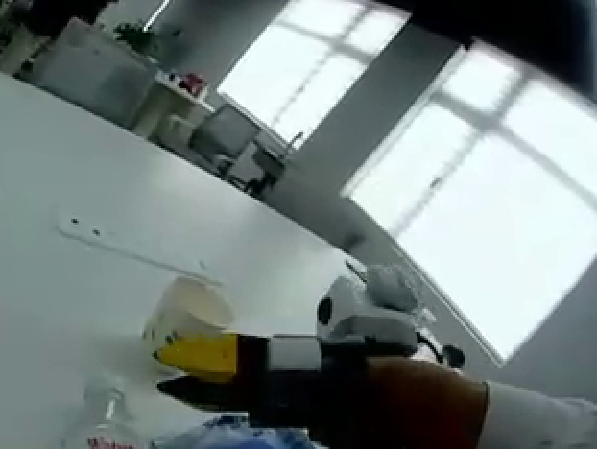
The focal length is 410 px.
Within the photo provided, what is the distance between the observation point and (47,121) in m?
0.668

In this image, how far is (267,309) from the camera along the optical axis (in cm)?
68.1

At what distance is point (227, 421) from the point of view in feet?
1.143

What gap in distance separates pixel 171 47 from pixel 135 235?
611.2 cm

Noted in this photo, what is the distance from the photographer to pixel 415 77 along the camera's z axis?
10.201 feet

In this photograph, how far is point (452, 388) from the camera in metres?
0.236

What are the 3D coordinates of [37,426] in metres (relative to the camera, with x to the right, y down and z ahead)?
(-0.174, 0.135, 0.206)

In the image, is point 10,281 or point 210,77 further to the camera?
point 210,77

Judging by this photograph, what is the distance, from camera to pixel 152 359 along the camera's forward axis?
361 millimetres

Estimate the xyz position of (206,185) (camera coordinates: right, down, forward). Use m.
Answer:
(-0.252, -0.112, 1.102)

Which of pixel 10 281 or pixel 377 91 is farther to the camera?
pixel 377 91

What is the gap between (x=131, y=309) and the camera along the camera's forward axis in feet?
1.320

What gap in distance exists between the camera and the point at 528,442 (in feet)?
0.692

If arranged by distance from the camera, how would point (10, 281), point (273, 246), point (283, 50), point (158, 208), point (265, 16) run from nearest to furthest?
point (10, 281)
point (158, 208)
point (273, 246)
point (283, 50)
point (265, 16)

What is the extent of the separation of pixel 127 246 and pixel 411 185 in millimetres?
2622

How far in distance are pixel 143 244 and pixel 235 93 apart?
4266 mm

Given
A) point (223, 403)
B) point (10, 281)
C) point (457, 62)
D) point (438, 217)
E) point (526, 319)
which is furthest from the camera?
point (457, 62)

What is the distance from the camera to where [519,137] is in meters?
2.505

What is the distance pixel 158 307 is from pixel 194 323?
43mm

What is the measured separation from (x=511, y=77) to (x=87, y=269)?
3178 millimetres

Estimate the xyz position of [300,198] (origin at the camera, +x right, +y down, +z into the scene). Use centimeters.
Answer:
(1.9, -21.6, 337.7)

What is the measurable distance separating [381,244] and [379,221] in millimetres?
200
